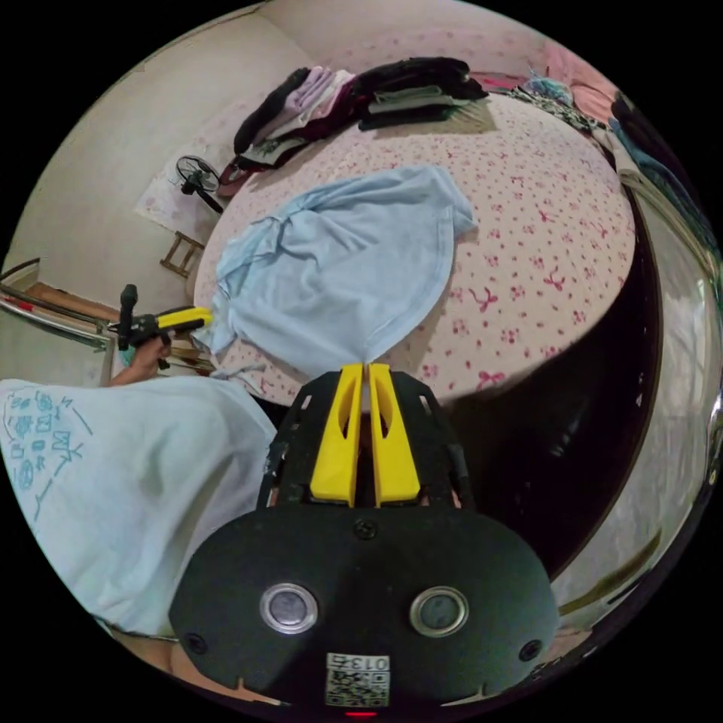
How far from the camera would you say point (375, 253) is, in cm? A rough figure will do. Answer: 27
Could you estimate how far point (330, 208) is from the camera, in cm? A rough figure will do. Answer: 34
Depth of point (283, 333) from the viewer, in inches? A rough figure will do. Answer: 12
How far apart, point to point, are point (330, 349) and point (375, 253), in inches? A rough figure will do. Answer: 6
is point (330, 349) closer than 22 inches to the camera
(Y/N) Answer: Y
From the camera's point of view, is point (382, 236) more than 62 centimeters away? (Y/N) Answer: N
